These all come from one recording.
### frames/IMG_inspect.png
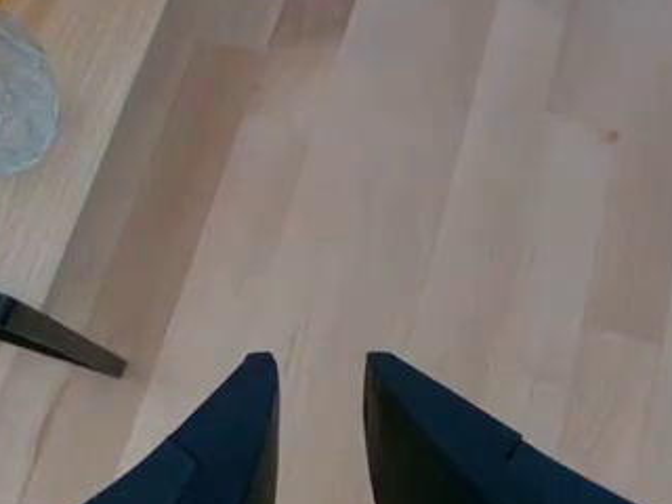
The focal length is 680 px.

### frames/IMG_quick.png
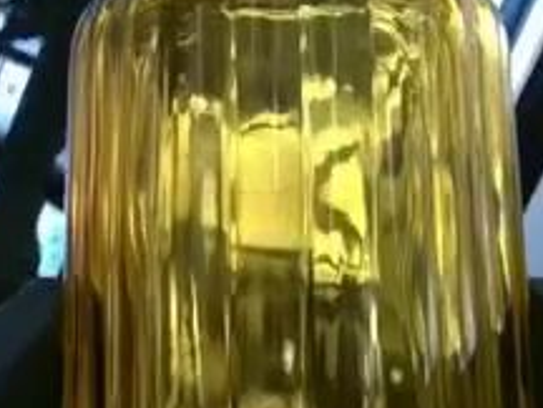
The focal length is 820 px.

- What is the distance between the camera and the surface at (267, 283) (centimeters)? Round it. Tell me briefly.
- Close to 9cm.
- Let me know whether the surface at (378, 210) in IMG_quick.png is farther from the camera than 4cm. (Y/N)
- Y
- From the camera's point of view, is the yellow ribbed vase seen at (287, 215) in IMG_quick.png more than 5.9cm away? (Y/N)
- Y
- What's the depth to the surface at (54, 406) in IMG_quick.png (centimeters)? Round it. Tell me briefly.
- Approximately 9cm.
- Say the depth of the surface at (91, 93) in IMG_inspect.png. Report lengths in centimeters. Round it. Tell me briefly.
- Somewhere near 28cm.
